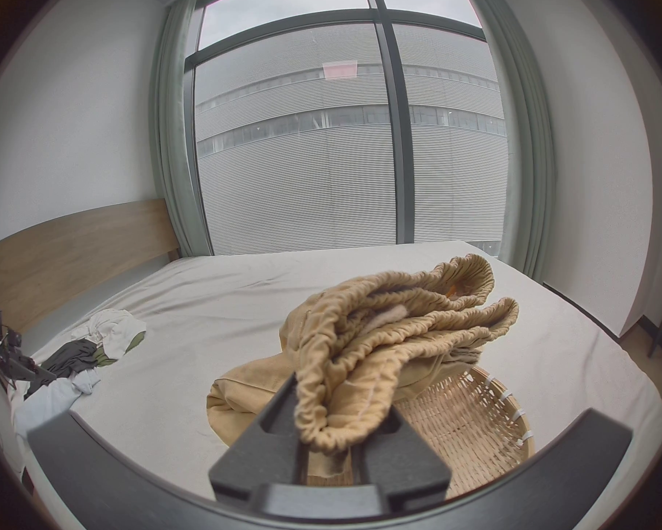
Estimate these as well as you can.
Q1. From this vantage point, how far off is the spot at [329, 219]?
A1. Approx. 1.165 meters

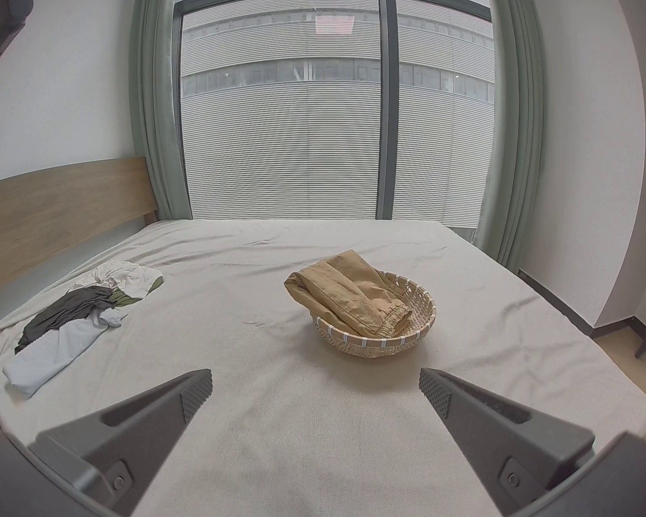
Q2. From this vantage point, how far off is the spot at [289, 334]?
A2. Approx. 0.470 meters

